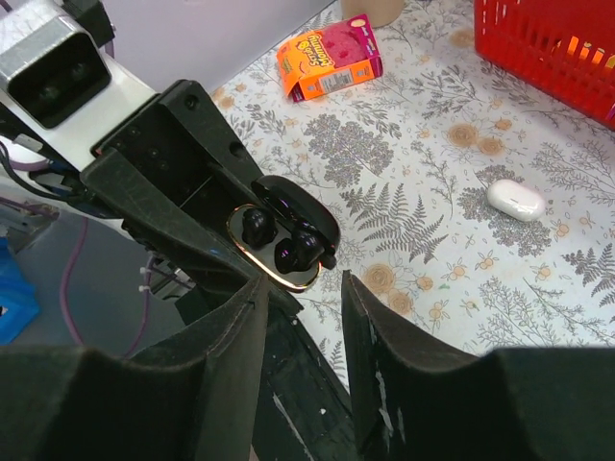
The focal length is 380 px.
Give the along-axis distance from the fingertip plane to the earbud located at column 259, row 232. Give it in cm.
about 3.6 centimeters
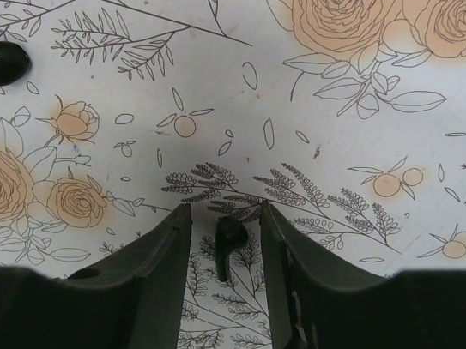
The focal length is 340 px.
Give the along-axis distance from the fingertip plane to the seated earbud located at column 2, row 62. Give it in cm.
about 2.9 centimeters
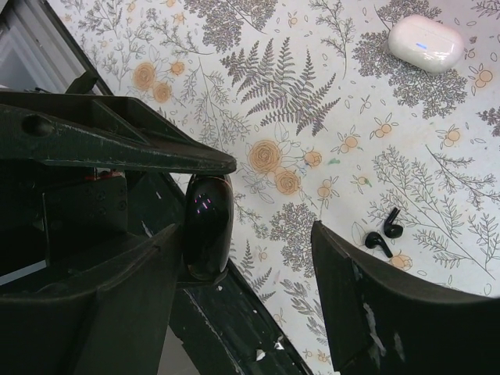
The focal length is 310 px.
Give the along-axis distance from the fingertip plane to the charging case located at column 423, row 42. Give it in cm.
about 20.5 centimeters
